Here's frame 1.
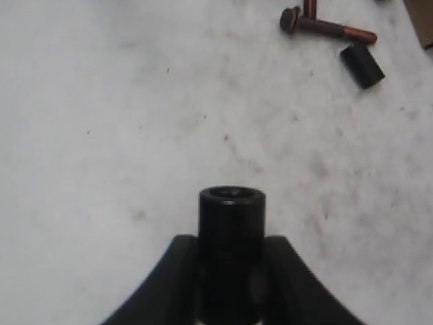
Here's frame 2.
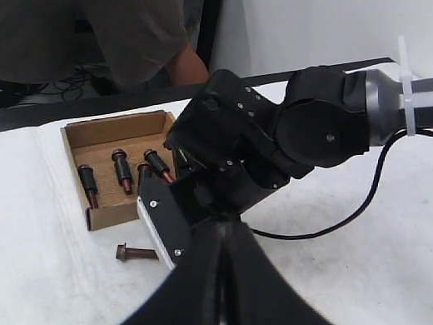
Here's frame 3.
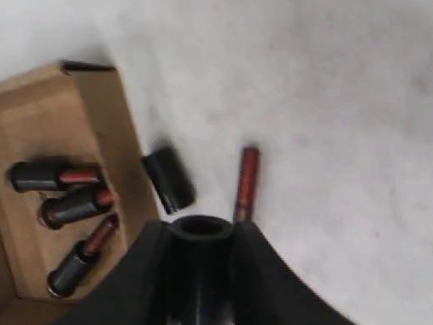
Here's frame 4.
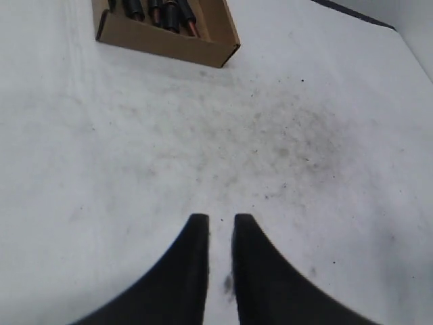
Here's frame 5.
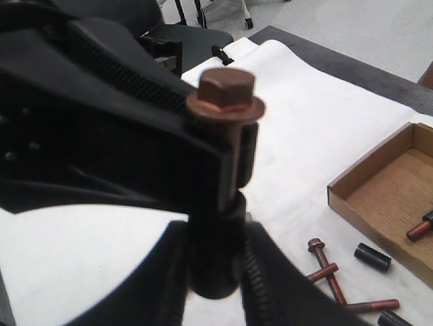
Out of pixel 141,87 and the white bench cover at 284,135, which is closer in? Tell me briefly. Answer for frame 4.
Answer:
Pixel 141,87, by the look of it.
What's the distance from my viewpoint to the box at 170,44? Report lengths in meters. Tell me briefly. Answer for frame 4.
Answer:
Depth: 0.352 m.
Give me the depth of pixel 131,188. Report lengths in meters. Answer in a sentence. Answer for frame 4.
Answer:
The camera is 0.267 m from pixel 131,188.
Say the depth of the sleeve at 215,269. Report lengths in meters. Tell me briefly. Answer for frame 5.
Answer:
Maybe 0.111 m.
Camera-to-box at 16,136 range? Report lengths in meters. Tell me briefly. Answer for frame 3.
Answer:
0.283 m from the camera.
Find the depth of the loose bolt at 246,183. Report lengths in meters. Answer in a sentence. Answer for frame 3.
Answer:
That's 0.211 m.
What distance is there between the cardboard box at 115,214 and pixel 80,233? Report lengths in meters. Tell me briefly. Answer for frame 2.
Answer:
0.044 m
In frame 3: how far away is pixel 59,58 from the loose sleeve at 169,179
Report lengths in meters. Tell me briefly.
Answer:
Estimated: 0.106 m.
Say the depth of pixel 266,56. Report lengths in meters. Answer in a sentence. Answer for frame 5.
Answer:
The depth is 0.678 m.
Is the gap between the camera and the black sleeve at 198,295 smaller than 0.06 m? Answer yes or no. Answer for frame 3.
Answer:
no
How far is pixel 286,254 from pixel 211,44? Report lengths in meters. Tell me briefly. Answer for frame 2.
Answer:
Just about 1.400 m.
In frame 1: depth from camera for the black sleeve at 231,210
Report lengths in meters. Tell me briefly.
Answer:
Depth: 0.107 m.
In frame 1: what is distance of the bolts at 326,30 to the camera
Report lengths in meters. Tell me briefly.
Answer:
0.329 m.
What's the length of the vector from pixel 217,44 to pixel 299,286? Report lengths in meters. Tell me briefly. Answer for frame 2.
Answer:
Straight line: 1.412 m.
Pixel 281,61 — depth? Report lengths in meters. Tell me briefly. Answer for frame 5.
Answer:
0.666 m, roughly.
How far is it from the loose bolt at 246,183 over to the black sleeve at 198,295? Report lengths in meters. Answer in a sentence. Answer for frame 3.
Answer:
That's roughly 0.105 m.
